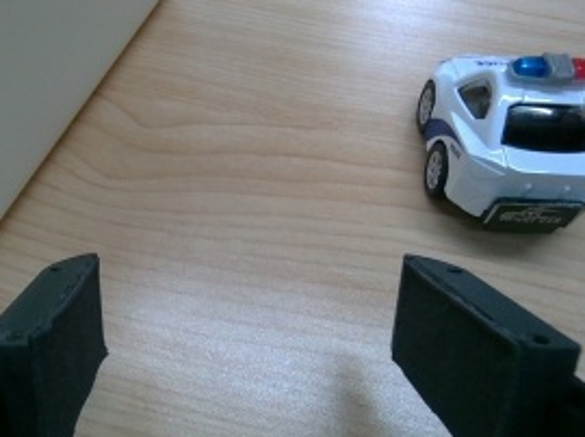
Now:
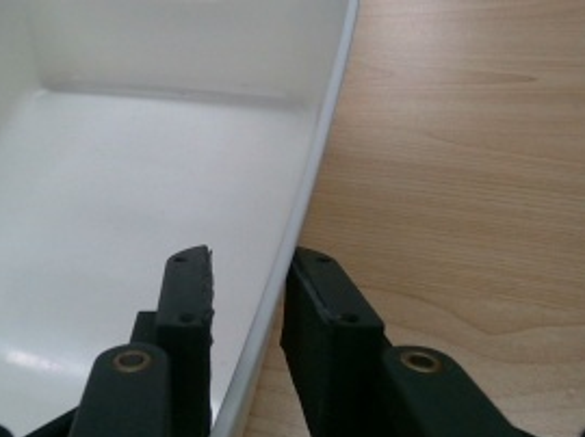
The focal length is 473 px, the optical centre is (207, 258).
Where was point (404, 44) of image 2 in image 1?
out of view
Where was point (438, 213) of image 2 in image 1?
[159, 24]
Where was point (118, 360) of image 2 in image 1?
on the gripper
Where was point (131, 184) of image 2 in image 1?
out of view
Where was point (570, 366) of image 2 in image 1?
[205, 157]
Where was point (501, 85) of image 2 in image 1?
out of view
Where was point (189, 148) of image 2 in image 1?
out of view
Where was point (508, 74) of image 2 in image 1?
out of view
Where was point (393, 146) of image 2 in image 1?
out of view
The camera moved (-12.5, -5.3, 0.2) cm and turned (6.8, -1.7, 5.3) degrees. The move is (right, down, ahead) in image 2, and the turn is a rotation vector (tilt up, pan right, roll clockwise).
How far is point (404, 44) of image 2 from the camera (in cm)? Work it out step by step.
Match in image 1: out of view, so can't triangulate
Depth ≈ 28.5 cm
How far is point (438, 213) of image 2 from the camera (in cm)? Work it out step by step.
Match in image 1: (159, 24)
Lens distortion: small
Corrected for the turn = (159, 24) rotated by (-6.8, 1.7, -5.3) degrees = (157, 95)
Shift in x = 157 − 438 = -281 px
Pixels from centre = 157 − 207 = -50 px
Depth = (focal length × move right − pixels from centre × move ahead) ÷ shift = (473 × (-12.5) − (-50) × 0.2) ÷ (-281) = (-5912.5 − (-10)) ÷ (-281) = -5902.5 ÷ (-281) = 21.0 cm
